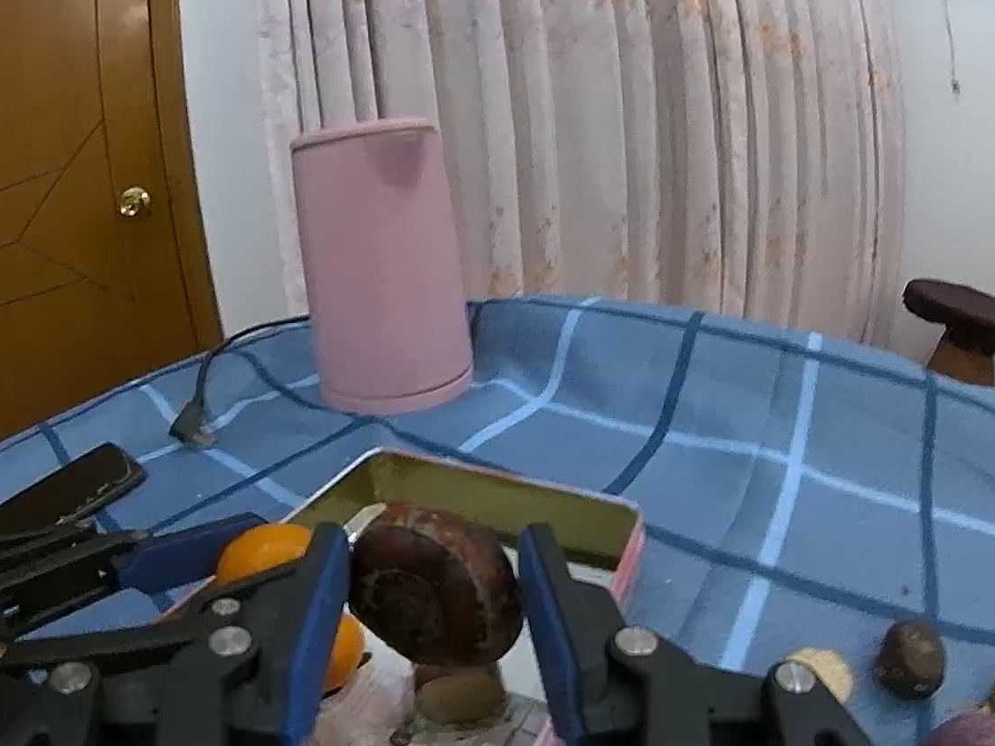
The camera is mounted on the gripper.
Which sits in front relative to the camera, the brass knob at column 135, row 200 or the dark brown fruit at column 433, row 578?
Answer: The dark brown fruit.
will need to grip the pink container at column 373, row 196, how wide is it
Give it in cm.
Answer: 12.3 centimetres.
